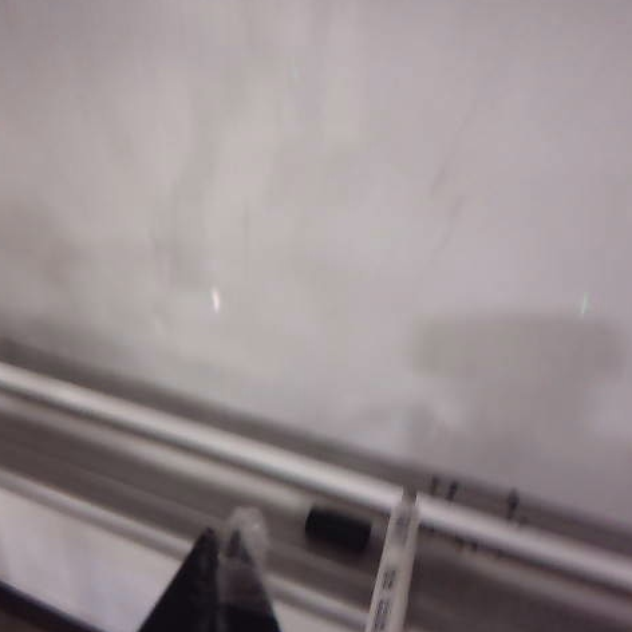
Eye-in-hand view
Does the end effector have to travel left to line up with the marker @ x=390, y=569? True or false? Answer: false
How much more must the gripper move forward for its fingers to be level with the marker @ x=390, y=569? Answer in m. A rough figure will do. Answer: 0.13 m
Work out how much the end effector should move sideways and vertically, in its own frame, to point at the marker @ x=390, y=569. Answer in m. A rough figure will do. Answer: 0.07 m right, then 0.19 m down
